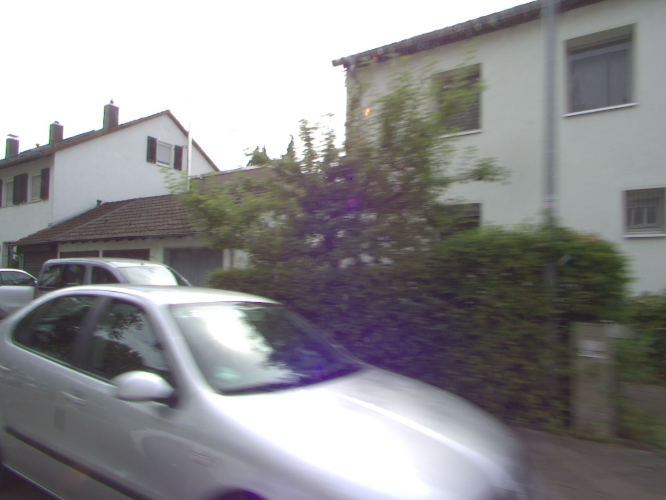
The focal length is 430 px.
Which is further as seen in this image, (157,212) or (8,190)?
(8,190)

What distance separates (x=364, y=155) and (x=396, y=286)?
1.53 m

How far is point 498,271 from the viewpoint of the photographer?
4.30 metres

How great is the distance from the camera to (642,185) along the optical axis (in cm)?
691

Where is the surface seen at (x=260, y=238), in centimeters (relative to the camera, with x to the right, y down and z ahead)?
(-111, -16, 654)

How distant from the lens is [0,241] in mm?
19601

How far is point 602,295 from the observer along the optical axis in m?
3.90

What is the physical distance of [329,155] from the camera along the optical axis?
495 centimetres

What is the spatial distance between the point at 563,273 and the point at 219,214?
447 centimetres

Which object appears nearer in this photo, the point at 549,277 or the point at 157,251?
the point at 549,277

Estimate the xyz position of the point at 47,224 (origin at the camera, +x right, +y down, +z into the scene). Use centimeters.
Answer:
(-1165, -99, 1737)

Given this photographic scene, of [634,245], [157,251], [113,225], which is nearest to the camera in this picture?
[634,245]

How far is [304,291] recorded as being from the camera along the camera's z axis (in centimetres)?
554

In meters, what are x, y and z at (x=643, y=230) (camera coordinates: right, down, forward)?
(5.11, -0.31, 7.05)

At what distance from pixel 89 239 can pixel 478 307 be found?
12319 millimetres

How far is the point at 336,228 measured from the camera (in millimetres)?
5904

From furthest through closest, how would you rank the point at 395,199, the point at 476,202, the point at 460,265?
the point at 476,202, the point at 395,199, the point at 460,265

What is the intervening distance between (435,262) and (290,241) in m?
2.44

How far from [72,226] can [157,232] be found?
6671mm

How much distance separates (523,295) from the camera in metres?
4.19

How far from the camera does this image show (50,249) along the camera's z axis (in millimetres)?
14689

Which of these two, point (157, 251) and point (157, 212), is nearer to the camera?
point (157, 251)

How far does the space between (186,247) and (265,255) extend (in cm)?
609
